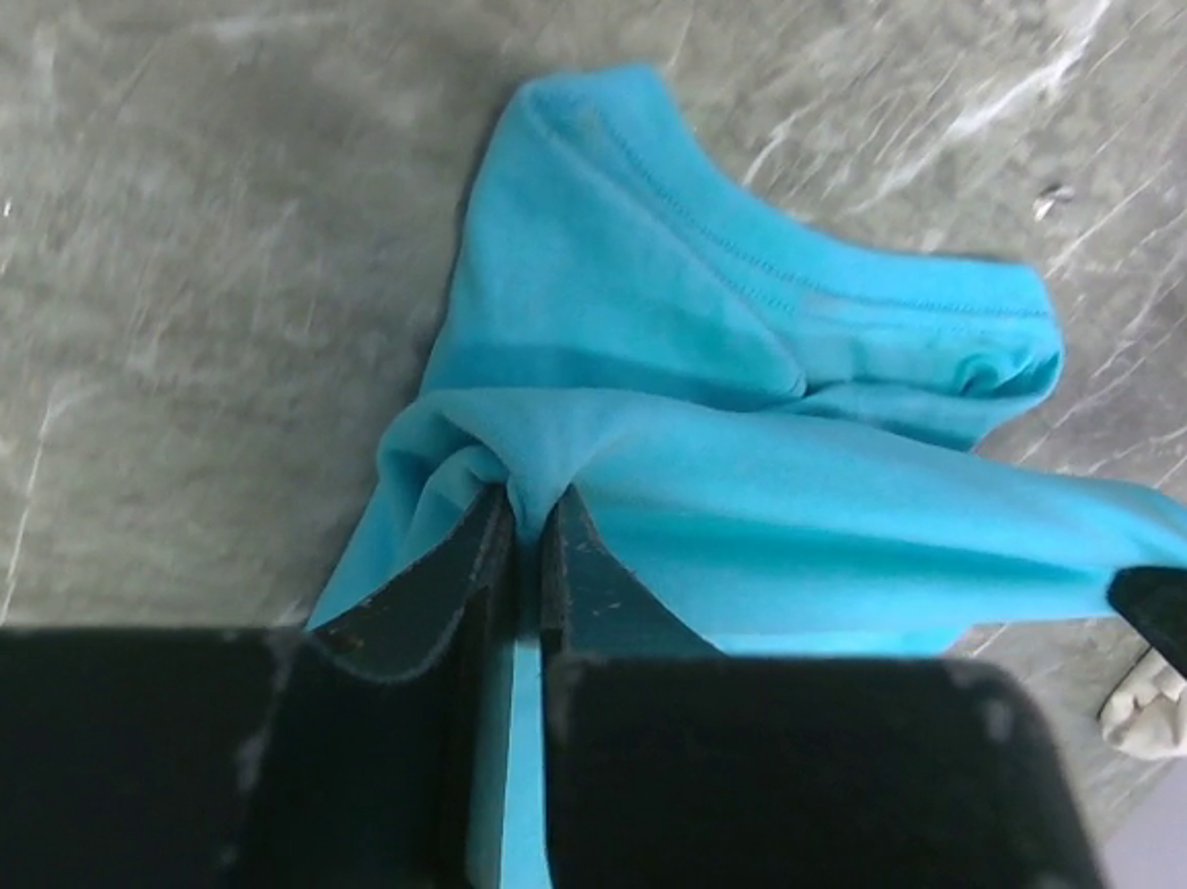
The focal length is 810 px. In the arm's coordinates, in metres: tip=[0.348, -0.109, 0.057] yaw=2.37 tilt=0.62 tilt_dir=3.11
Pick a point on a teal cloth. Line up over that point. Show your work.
Teal cloth: at (764, 395)
Where the gripper would land: (450, 394)
Offset right in the picture ≈ 0.083 m
Offset up in the picture ≈ -0.012 m
Picture right, in the arm's axes = (cos(yaw), sin(yaw)) = (cos(2.37), sin(2.37)) = (-0.717, 0.697)
Picture up, in the arm's axes = (-sin(yaw), cos(yaw)) = (-0.697, -0.717)
Move = offset right × picture right + offset up × picture up = 0.083 × (-0.717, 0.697) + (-0.012) × (-0.697, -0.717) = (-0.051, 0.066) m
New position = tip + move = (0.348, -0.109) + (-0.051, 0.066) = (0.297, -0.043) m
Distance to move = √((-0.051)² + 0.066²) = 0.083 m
Lined up already (within 0.02 m)? 0.083 ≥ 0.02, so no
